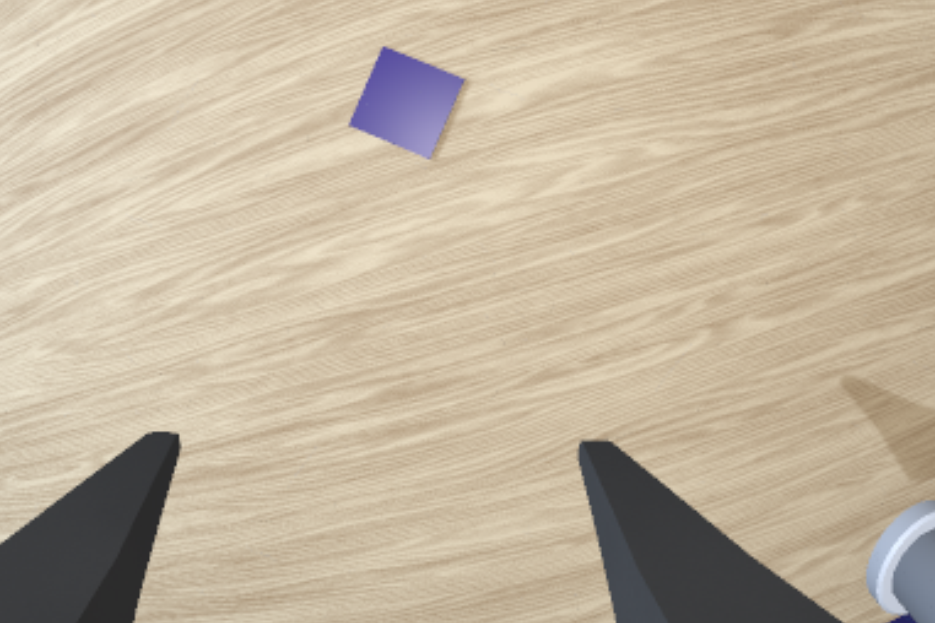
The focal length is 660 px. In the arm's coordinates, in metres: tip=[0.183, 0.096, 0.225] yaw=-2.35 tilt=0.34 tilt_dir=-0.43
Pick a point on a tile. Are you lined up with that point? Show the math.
Tile: pixel (406, 101)
Going straight down, the gripper lands at: (438, 271)
Offset right in the picture ≈ -0.019 m
Offset up in the picture ≈ 0.093 m
Picture right, in the arm's axes = (cos(yaw), sin(yaw)) = (cos(-2.35), sin(-2.35)) = (-0.703, -0.711)
Picture up, in the arm's axes = (-sin(yaw), cos(yaw)) = (0.711, -0.703)
Move = offset right · picture right + offset up · picture up = -0.019 · (-0.703, -0.711) + 0.093 · (0.711, -0.703) = (0.079, -0.052) m
Goal = tip + move = (0.183, 0.096) + (0.079, -0.052) = (0.262, 0.044) m
Length of the move = √(0.079² + (-0.052)²) = 0.095 m
Lined up (within 0.02 m)? 0.095 ≥ 0.02, so no
